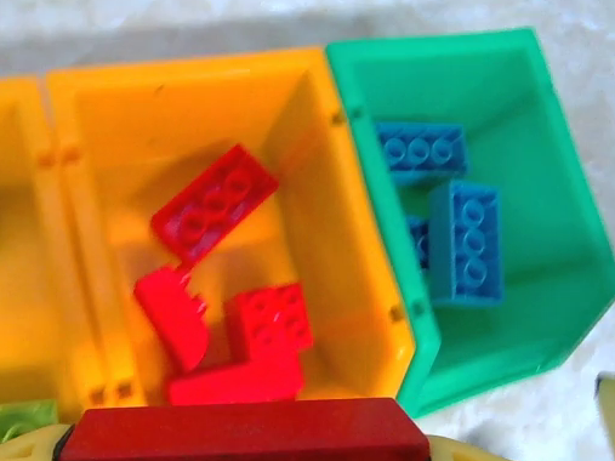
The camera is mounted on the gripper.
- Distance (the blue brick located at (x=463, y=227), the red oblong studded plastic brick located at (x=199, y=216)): 14.2cm.
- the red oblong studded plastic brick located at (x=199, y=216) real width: 3.0cm.
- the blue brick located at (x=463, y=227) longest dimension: 6.6cm.
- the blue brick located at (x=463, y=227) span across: 3.6cm.
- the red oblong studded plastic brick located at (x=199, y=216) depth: 24.2cm.
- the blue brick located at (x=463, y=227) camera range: 25.6cm.
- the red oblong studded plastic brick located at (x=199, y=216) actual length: 6.5cm.
